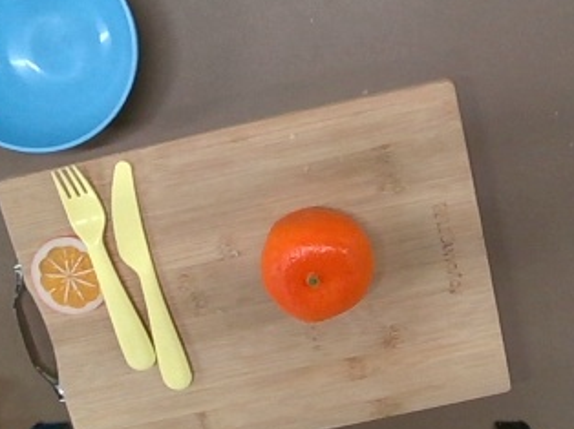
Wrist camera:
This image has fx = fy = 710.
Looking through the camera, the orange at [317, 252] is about 18 in away.
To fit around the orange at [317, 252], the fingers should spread 3 in.
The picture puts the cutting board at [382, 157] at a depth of 19 in.
